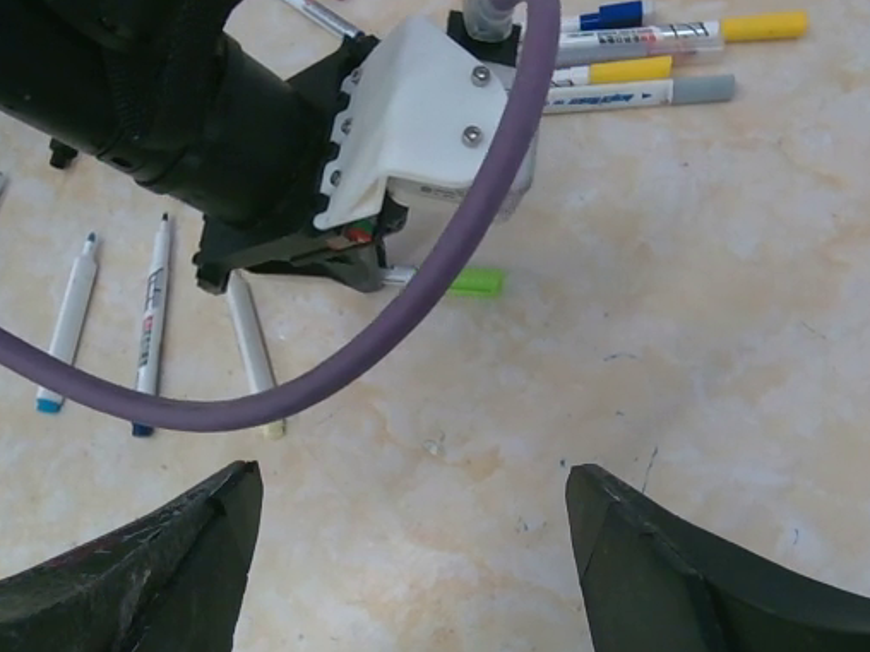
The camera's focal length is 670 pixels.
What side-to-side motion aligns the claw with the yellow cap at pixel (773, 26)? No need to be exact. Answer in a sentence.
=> Measured sideways from the fingers, the position of the yellow cap at pixel (773, 26) is 18 centimetres to the right.
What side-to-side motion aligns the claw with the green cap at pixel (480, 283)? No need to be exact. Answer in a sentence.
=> Measured sideways from the fingers, the position of the green cap at pixel (480, 283) is 3 centimetres to the right.
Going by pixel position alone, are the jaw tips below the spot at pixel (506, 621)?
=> No.
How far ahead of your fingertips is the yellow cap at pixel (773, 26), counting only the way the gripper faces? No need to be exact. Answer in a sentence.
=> To be level with the yellow cap at pixel (773, 26), the gripper must still advance 28 centimetres.
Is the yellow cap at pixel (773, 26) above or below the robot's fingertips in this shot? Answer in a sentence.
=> The yellow cap at pixel (773, 26) appears above the robot's fingertips in the shot.
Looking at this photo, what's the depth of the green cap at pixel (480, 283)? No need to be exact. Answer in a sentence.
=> From the lens, the green cap at pixel (480, 283) is about 34 centimetres away.
